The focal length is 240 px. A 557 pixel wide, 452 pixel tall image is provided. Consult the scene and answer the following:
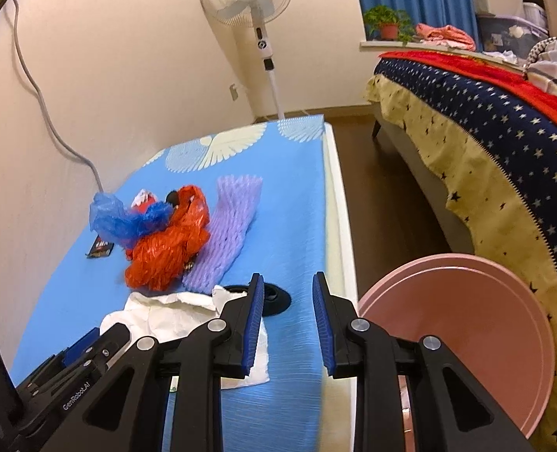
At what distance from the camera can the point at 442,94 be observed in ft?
1.09

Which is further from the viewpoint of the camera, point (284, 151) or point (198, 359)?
point (284, 151)

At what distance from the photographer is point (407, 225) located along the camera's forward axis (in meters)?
0.68

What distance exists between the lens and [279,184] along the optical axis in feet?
1.05

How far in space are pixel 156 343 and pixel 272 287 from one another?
11.2 cm

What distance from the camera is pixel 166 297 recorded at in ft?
0.57

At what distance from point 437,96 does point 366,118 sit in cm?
110.5

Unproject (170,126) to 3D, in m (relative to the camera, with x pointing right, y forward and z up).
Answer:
(-0.343, 0.650, 0.311)

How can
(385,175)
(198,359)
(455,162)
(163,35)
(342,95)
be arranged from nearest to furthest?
(198,359) < (455,162) < (163,35) < (385,175) < (342,95)

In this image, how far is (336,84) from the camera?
1258 mm

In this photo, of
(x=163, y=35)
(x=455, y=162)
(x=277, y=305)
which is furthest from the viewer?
(x=163, y=35)

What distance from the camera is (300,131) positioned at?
439mm

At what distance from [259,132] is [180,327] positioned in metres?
0.43

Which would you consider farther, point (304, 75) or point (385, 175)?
point (304, 75)

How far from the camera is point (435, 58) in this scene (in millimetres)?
404

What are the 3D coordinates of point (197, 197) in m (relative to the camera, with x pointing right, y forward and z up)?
(-0.086, 0.241, 0.029)

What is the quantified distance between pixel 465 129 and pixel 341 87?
121.9cm

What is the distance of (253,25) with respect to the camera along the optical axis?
88.7 cm

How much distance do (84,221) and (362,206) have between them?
2.668 ft

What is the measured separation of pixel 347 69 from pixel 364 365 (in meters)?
1.55

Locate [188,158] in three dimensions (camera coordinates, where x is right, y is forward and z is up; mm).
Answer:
(-202, 494, 150)

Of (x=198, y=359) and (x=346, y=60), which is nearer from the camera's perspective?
(x=198, y=359)

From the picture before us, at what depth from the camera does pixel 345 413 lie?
111 millimetres
